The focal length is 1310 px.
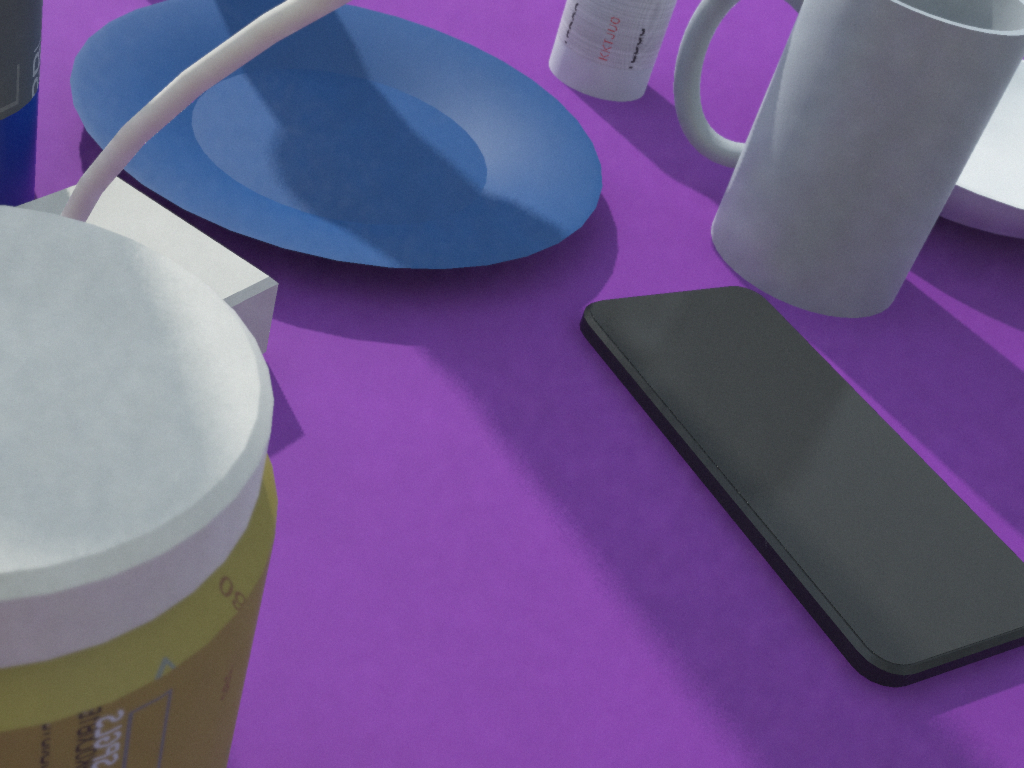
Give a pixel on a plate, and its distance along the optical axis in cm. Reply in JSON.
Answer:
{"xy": [346, 136], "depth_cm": 47.8}

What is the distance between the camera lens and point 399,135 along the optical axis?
48.9 centimetres

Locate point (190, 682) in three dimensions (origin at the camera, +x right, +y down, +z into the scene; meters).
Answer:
(-0.040, 0.037, 0.161)

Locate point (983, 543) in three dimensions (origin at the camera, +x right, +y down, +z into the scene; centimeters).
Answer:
(13.7, 4.6, 38.0)

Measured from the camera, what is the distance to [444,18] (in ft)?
1.95

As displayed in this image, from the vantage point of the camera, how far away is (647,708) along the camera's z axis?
31.1 centimetres

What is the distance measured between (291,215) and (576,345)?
100mm

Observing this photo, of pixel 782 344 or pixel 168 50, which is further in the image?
pixel 168 50

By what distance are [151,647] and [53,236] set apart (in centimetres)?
6.2

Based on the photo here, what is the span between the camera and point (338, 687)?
293 millimetres

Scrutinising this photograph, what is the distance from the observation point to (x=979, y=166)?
0.61 metres

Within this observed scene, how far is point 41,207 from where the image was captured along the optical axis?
1.165ft

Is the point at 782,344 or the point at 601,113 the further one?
the point at 601,113

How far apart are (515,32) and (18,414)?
18.96 inches

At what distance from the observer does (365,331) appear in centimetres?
39.7

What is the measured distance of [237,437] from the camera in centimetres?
15.9

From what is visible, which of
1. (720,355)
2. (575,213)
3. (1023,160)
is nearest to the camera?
(720,355)
